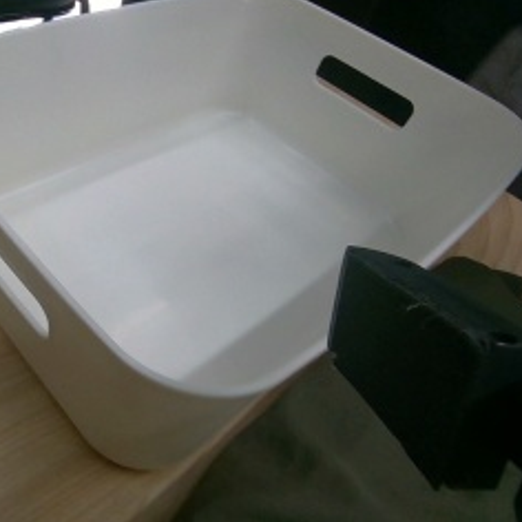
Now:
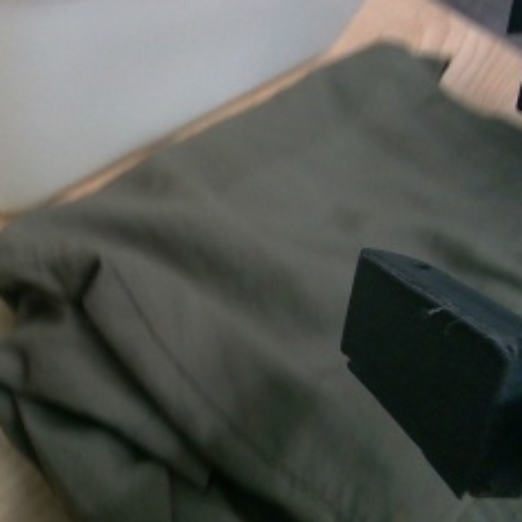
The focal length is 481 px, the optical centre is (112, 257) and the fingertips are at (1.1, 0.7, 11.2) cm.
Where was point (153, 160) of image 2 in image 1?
[284, 415]
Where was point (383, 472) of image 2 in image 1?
out of view
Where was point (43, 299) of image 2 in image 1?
out of view
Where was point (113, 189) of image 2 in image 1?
[259, 455]
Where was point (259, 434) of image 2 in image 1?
out of view
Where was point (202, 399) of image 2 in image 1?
out of view
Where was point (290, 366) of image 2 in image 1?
out of view
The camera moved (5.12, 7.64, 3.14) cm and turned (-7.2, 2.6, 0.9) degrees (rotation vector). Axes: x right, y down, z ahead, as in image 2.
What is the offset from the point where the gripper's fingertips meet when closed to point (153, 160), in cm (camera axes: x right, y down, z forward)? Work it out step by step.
Same point in image 1: (284, 415)
Lens distortion: small
With the camera's turn undone = (284, 415) rotated by (7.2, -2.6, -0.9) degrees = (257, 346)
Shift in y = 346 - 160 = 186 px
Pixels from centre = 346 - 257 = 89 px
Depth = (focal length × move down - pixels from centre × move ahead) / shift = (481 × 7.64 - 89 × 3.14) / 186 = (3674.84 - 279.46) / 186 = 3395.38 / 186 = 18.3 cm
Right of the camera = (x - centre x) × depth / focal length = (153 - 112) × 18.3 / 481 = 1.6 cm
Down from the camera = (y - centre y) × depth / focal length = (160 - 257) × 18.3 / 481 = -3.7 cm
From the fingertips = (right, down, depth) - fingertips = (1.6, -3.7, 18.3) - (1.1, 0.7, 11.2) = (0.5, -4.4, 7.1) cm
Is that point where the fingertips would close? no
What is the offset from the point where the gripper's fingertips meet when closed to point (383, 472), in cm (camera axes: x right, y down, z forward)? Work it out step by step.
Same point in image 1: out of view, so can't triangulate
Depth by eye ≈ 10.6 cm
Right of the camera = (x - centre x) × depth / focal length = (383 - 112) × 10.6 / 481 = 6.0 cm
Down from the camera = (y - centre y) × depth / focal length = (472 - 257) × 10.6 / 481 = 4.7 cm
From the fingertips = (right, down, depth) - fingertips = (6.0, 4.7, 10.6) - (1.1, 0.7, 11.2) = (4.9, 4.0, -0.6) cm
Is that point where the fingertips would close? no
